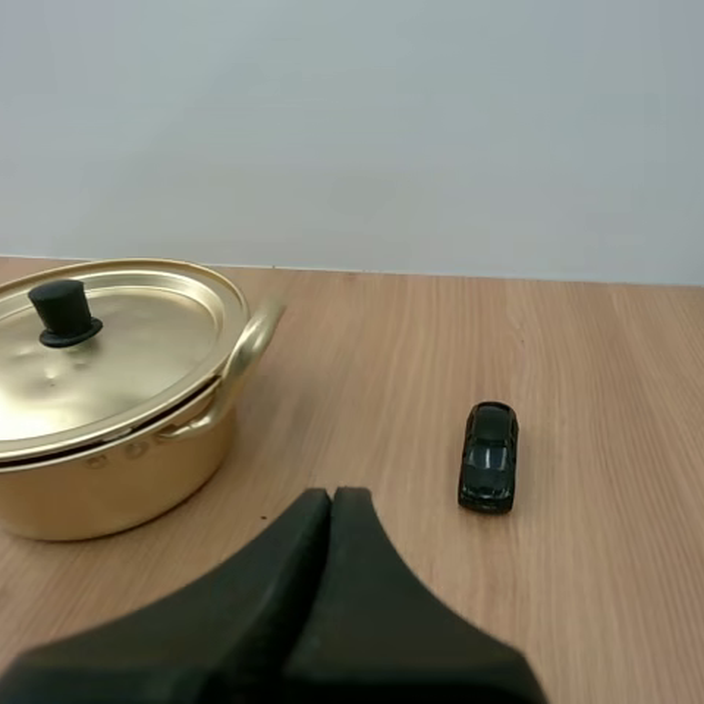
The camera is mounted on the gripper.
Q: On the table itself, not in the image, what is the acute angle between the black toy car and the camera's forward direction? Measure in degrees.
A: 18
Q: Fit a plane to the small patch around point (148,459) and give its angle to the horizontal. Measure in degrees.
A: 77
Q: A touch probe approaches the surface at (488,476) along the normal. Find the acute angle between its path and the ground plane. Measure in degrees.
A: 79
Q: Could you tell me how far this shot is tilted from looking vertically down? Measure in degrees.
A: 56
